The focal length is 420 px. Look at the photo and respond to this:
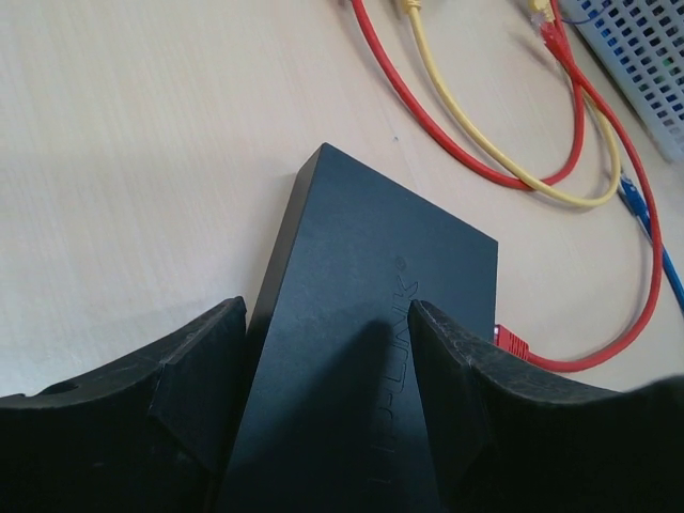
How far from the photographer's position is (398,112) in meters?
0.23

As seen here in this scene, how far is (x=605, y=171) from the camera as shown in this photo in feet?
1.11

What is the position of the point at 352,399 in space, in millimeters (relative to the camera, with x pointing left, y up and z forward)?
(-2, -45, 137)

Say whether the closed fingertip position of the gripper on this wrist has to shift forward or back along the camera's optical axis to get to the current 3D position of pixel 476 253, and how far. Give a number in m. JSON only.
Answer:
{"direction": "forward", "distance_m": 0.040}

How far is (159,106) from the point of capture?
161 millimetres

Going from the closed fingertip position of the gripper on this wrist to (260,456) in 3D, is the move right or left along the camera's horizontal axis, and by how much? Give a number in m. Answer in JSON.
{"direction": "left", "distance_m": 0.018}

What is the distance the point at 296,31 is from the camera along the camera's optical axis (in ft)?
0.69

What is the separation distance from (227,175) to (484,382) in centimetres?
12.9

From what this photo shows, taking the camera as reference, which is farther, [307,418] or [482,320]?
[482,320]

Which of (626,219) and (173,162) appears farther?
(626,219)

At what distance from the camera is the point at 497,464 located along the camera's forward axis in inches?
2.72

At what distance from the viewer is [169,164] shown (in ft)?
0.51

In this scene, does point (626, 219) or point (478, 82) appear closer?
point (478, 82)

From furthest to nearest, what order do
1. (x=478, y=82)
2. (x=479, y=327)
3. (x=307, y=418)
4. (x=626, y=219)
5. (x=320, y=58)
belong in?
(x=626, y=219)
(x=478, y=82)
(x=320, y=58)
(x=479, y=327)
(x=307, y=418)

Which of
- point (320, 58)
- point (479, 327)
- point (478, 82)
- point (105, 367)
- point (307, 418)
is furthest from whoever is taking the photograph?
point (478, 82)

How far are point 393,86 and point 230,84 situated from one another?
0.307 feet

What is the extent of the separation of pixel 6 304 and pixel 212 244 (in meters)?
0.06

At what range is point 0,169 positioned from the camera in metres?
0.13

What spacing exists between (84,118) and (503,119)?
24.9 centimetres

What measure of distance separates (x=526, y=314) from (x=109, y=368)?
211 mm

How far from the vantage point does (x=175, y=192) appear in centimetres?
15.4

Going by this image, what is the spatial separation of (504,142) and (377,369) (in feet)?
0.66

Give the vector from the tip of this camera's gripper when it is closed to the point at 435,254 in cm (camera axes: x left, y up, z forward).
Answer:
(-4.4, 1.9, 2.6)

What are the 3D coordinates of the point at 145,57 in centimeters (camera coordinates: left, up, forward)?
(7.9, 8.2, 16.4)

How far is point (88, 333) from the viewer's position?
0.415 ft

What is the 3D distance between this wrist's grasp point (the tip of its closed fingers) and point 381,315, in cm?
1.9

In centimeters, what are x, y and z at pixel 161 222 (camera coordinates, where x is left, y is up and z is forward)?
(6.5, 1.4, 14.8)
